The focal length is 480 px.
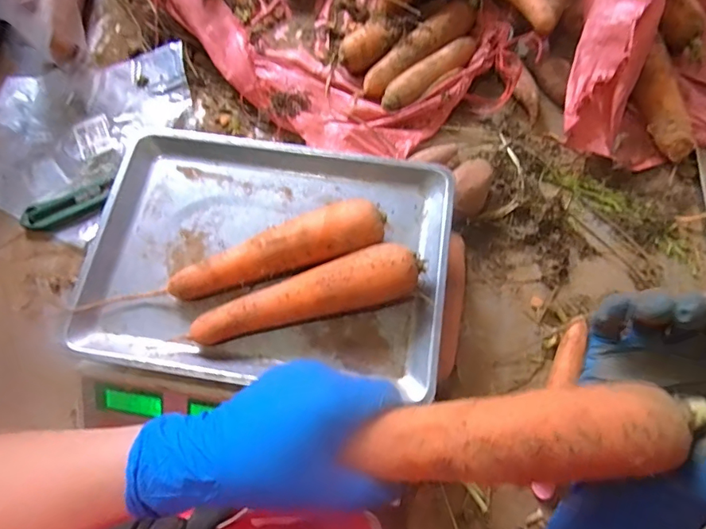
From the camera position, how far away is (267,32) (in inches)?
26.69

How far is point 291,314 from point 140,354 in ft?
0.463

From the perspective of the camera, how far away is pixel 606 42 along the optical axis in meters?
0.563

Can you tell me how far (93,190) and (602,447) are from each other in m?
0.594

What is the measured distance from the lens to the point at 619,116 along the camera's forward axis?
1.904 feet

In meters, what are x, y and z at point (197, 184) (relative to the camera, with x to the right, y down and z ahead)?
(-0.162, -0.083, 0.502)

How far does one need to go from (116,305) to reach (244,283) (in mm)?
123

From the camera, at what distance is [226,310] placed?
0.421m

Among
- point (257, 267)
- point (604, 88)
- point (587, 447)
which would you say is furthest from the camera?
point (604, 88)

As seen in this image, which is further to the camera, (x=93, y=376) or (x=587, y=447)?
(x=93, y=376)

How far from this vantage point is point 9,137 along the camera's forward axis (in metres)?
0.640

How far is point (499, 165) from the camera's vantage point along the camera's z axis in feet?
1.906

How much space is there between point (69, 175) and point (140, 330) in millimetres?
273

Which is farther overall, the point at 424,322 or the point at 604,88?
the point at 604,88

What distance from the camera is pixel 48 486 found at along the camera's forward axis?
0.773 feet

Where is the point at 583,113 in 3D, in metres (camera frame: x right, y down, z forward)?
(0.277, -0.182, 0.576)

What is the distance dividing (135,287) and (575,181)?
1.674 feet

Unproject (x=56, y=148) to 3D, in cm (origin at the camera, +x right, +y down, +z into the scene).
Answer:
(-37.7, -14.8, 61.1)

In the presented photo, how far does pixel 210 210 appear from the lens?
0.492m

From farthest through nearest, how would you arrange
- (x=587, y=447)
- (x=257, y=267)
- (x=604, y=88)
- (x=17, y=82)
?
(x=17, y=82) > (x=604, y=88) > (x=257, y=267) > (x=587, y=447)

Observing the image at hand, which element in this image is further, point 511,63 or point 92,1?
point 92,1

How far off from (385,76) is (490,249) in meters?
0.261

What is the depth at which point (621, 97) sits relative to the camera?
57.2cm
